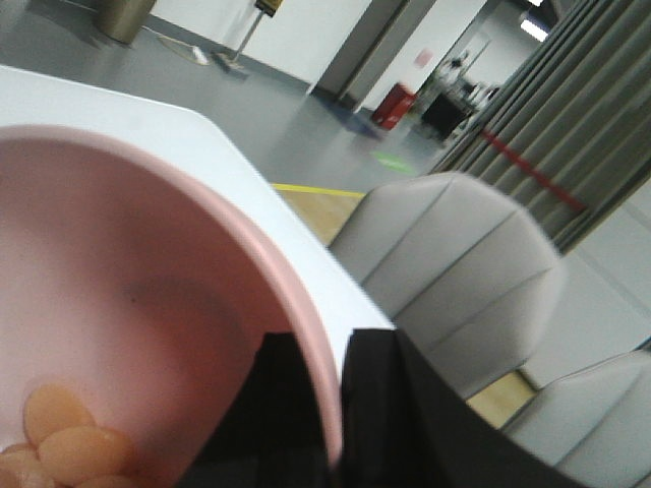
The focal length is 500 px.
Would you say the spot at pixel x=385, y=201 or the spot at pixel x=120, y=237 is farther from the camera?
the spot at pixel x=385, y=201
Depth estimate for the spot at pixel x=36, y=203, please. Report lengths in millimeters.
about 126mm
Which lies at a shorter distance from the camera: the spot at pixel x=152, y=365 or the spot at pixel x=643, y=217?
the spot at pixel x=152, y=365
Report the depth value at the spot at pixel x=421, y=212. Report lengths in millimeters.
about 1141mm
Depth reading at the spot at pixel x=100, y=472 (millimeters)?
about 146mm
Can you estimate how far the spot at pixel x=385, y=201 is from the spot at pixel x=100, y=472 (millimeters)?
about 992mm
